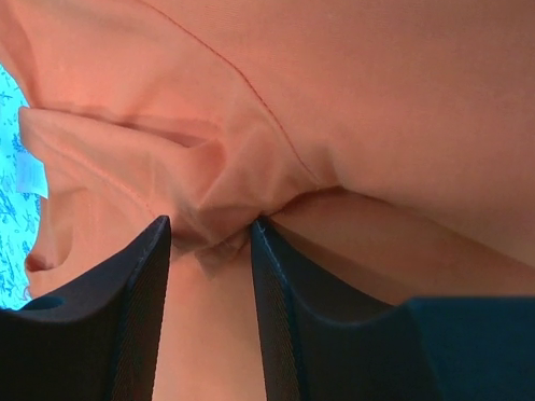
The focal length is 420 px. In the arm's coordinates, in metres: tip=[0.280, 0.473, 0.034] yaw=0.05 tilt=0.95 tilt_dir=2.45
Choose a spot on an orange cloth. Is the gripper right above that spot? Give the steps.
Orange cloth: at (338, 72)
Spot straight below the gripper: (209, 226)
Offset right in the image: about 0.041 m
Offset up in the image: about 0.054 m
Image right, in the arm's axes = (cos(yaw), sin(yaw)) = (cos(0.05), sin(0.05)) = (0.999, 0.050)
Image up, in the arm's axes = (-sin(yaw), cos(yaw)) = (-0.050, 0.999)
Move = offset right * image right + offset up * image up = 0.041 * (0.999, 0.050) + 0.054 * (-0.050, 0.999) = (0.038, 0.056) m
New position = tip + move = (0.280, 0.473) + (0.038, 0.056) = (0.318, 0.529) m
Length of the move = sqrt(0.038^2 + 0.056^2) = 0.068 m
Lined up (within 0.02 m)? 0.068 >= 0.02, so no
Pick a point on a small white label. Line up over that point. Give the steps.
Small white label: at (32, 182)
Spot straight below the gripper: (209, 226)
Offset right in the image: about -0.187 m
Offset up in the image: about -0.030 m (measured in the arm's xy plane; from this camera angle, the point appears above the landing spot)
Image right, in the arm's axes = (cos(yaw), sin(yaw)) = (cos(0.05), sin(0.05)) = (0.999, 0.050)
Image up, in the arm's axes = (-sin(yaw), cos(yaw)) = (-0.050, 0.999)
Move = offset right * image right + offset up * image up = -0.187 * (0.999, 0.050) + (-0.030) * (-0.050, 0.999) = (-0.185, -0.039) m
New position = tip + move = (0.280, 0.473) + (-0.185, -0.039) = (0.095, 0.434) m
Length of the move = sqrt((-0.185)^2 + (-0.039)^2) = 0.189 m
Lined up to begin with (within 0.02 m)? 0.189 >= 0.02, so no
